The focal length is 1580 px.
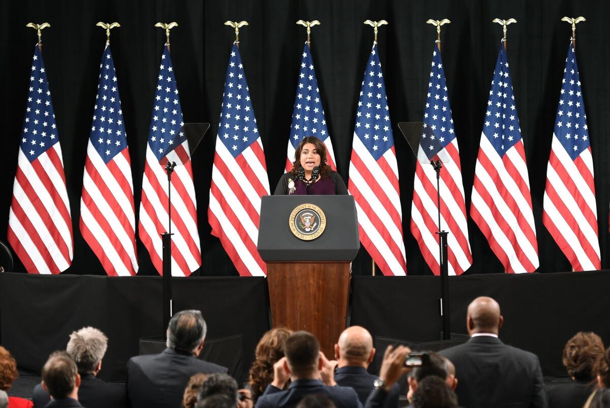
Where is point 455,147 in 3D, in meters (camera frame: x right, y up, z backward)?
(1.56, 0.58, -16.30)

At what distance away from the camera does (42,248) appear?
16.1m

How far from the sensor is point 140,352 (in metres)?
12.5

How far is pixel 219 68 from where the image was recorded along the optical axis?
57.4 feet

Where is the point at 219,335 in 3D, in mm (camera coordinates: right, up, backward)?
(-740, -1132, -13617)

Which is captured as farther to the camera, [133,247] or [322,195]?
[133,247]

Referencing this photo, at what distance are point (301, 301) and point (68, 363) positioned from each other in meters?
4.66

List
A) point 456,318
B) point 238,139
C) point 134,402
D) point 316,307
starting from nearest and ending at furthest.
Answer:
point 134,402 < point 316,307 < point 456,318 < point 238,139

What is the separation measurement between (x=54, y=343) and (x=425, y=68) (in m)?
5.60

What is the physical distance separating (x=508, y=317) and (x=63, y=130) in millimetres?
6256

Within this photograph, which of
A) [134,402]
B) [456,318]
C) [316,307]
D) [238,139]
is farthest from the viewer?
[238,139]

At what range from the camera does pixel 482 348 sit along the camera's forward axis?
7.61 metres

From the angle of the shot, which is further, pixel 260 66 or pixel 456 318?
pixel 260 66

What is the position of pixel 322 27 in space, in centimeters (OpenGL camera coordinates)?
(19, 195, -1739)

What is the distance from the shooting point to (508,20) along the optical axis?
16828mm

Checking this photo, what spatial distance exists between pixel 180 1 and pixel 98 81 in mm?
1273

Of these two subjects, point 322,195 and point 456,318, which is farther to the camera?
point 456,318

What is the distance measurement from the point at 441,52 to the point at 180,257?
389cm

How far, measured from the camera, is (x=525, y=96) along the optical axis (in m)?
17.3

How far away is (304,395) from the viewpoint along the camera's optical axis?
6016mm

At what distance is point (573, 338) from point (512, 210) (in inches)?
331

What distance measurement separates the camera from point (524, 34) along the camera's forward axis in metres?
17.3

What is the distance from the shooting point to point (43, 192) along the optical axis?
1625cm
